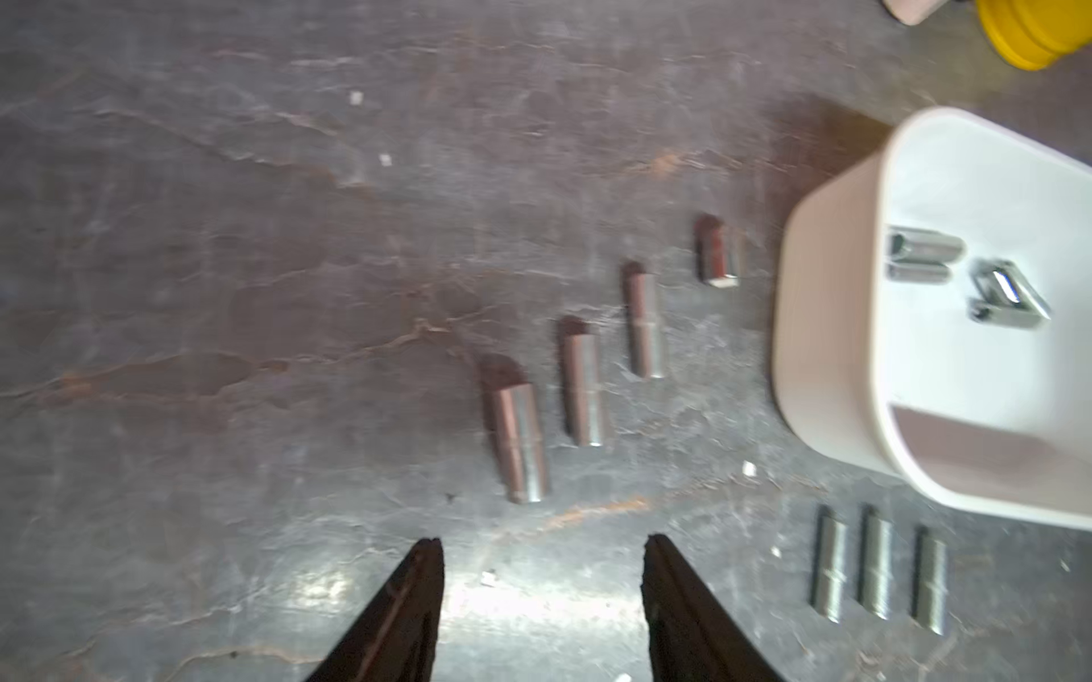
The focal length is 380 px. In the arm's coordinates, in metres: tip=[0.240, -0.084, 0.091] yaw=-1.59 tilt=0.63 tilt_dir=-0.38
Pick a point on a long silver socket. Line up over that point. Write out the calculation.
Long silver socket: at (521, 456)
Spot straight below the gripper: (496, 479)
Gap right in the image ≈ 0.009 m
Gap up in the image ≈ 0.012 m
Image right, in the arm's axes = (cos(yaw), sin(yaw)) = (cos(-1.59), sin(-1.59)) = (-0.019, -1.000)
Image up, in the arm's axes = (-sin(yaw), cos(yaw)) = (1.000, -0.019)
Move = gap right * image right + gap up * image up = 0.009 * (-0.019, -1.000) + 0.012 * (1.000, -0.019) = (0.012, -0.009) m
Target = tip + move = (0.240, -0.084) + (0.012, -0.009) = (0.252, -0.093) m
Length of the move = sqrt(0.012^2 + (-0.009)^2) = 0.015 m
Lined up before the move (within 0.02 m)? 0.015 < 0.02, so yes
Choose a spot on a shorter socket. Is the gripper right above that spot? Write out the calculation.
Shorter socket: at (582, 351)
Spot straight below the gripper: (496, 479)
Gap right in the image ≈ 0.037 m
Gap up in the image ≈ 0.054 m
Image right, in the arm's axes = (cos(yaw), sin(yaw)) = (cos(-1.59), sin(-1.59)) = (-0.019, -1.000)
Image up, in the arm's axes = (-sin(yaw), cos(yaw)) = (1.000, -0.019)
Move = gap right * image right + gap up * image up = 0.037 * (-0.019, -1.000) + 0.054 * (1.000, -0.019) = (0.053, -0.038) m
Target = tip + move = (0.240, -0.084) + (0.053, -0.038) = (0.293, -0.122) m
Length of the move = sqrt(0.053^2 + (-0.038)^2) = 0.065 m
Lined up (within 0.02 m)? 0.065 >= 0.02, so no
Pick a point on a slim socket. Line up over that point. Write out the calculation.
Slim socket: at (877, 527)
Spot straight below the gripper: (496, 479)
Gap right in the image ≈ 0.215 m
Gap up in the image ≈ -0.035 m
Image right, in the arm's axes = (cos(yaw), sin(yaw)) = (cos(-1.59), sin(-1.59)) = (-0.019, -1.000)
Image up, in the arm's axes = (-sin(yaw), cos(yaw)) = (1.000, -0.019)
Move = gap right * image right + gap up * image up = 0.215 * (-0.019, -1.000) + (-0.035) * (1.000, -0.019) = (-0.039, -0.214) m
Target = tip + move = (0.240, -0.084) + (-0.039, -0.214) = (0.201, -0.298) m
Length of the move = sqrt((-0.039)^2 + (-0.214)^2) = 0.218 m
Lined up before the move (within 0.02 m)? 0.218 >= 0.02, so no
